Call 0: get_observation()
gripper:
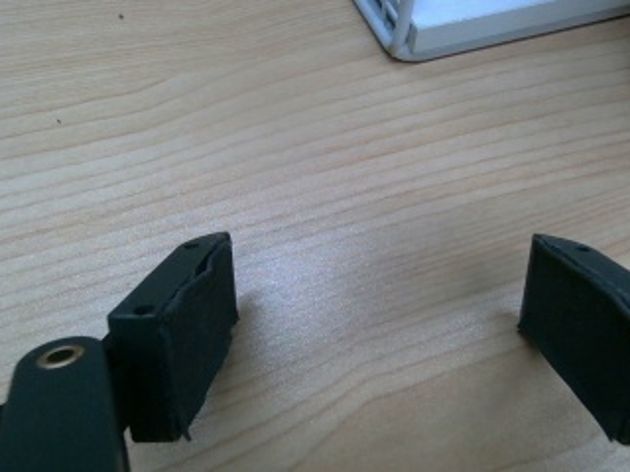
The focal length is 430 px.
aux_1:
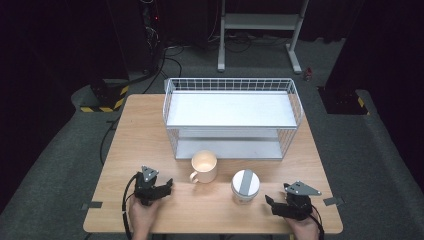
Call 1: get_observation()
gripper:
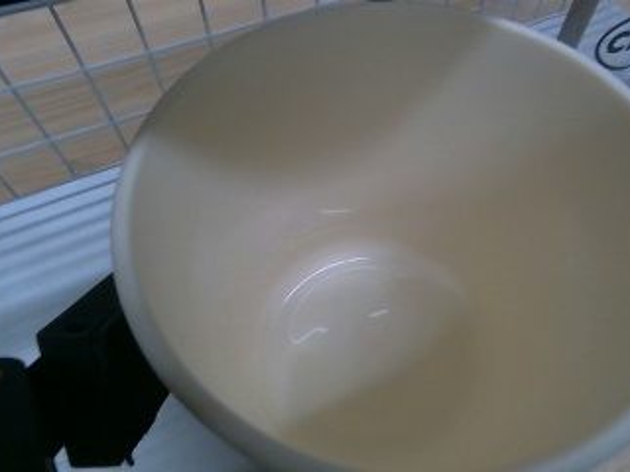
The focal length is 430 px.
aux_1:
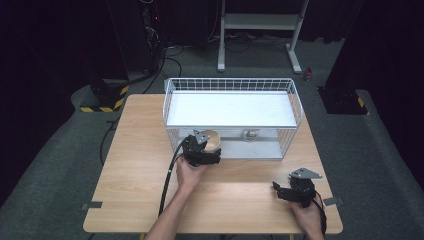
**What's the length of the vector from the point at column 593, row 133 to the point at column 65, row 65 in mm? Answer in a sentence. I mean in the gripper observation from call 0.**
The actual distance between the point at column 593, row 133 and the point at column 65, row 65 is close to 181 mm.

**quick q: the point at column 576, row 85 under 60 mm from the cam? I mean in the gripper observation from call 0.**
No

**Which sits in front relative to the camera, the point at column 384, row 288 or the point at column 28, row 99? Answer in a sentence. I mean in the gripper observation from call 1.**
Looking at the point at column 384, row 288 and the point at column 28, row 99, the camera sits closer to the point at column 384, row 288.

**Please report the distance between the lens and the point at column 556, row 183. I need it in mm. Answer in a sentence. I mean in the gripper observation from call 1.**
The point at column 556, row 183 is at a depth of 87 mm.

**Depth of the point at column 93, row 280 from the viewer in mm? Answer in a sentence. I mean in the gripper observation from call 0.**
Looking through the camera, the point at column 93, row 280 is about 112 mm away.

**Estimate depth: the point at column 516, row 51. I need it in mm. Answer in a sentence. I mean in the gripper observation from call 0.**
From the lens, the point at column 516, row 51 is about 152 mm away.

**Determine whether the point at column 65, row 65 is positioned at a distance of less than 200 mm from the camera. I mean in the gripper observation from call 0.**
Yes

